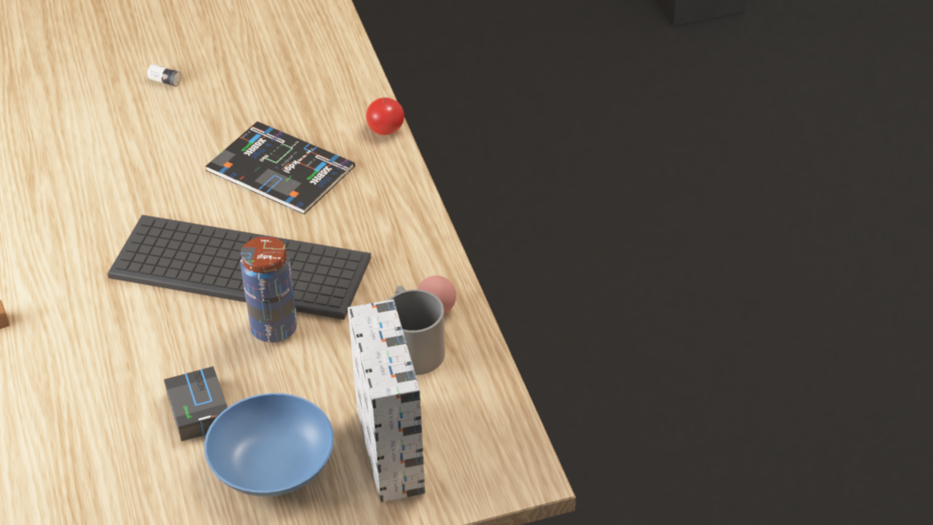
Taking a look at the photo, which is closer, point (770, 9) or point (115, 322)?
point (115, 322)

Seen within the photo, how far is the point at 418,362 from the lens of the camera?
2.259 metres

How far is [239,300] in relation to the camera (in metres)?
2.380

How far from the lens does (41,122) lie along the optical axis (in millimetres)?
2685

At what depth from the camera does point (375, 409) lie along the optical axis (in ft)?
6.552

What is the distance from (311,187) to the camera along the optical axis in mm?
2545

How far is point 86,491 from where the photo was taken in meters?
2.141

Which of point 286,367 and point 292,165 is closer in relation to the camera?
point 286,367

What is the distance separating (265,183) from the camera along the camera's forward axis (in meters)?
2.554

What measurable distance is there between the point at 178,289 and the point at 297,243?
0.606 ft

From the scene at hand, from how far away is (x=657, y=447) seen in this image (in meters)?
3.037

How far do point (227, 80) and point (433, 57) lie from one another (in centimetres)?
119.2

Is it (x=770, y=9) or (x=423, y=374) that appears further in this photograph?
(x=770, y=9)

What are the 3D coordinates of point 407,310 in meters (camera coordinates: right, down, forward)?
(-0.082, 0.066, 2.298)

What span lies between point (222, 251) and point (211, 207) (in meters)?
0.120

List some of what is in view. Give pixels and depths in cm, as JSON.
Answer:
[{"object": "box", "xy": [194, 401], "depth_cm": 220.9}, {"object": "bowl", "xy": [269, 444], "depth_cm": 218.7}]

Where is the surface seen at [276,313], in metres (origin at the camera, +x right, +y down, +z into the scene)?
(-0.259, 0.069, 2.280)

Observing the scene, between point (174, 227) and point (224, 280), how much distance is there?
5.63 inches
